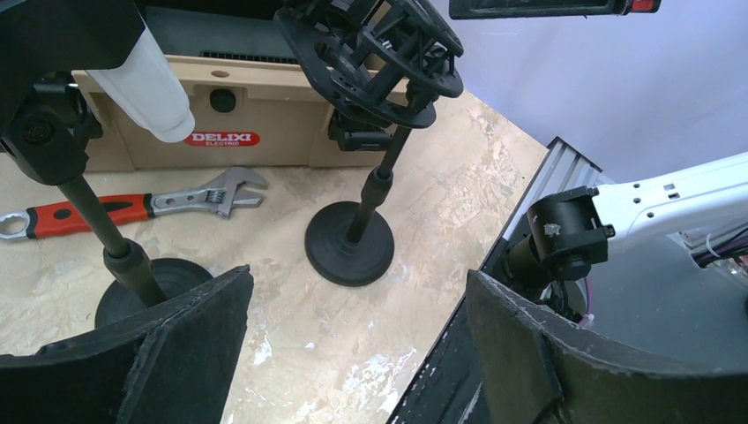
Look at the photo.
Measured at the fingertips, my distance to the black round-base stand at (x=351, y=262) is 29.6 centimetres.
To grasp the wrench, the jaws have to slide left.
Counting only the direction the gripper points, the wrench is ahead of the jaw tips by 16.5 centimetres.
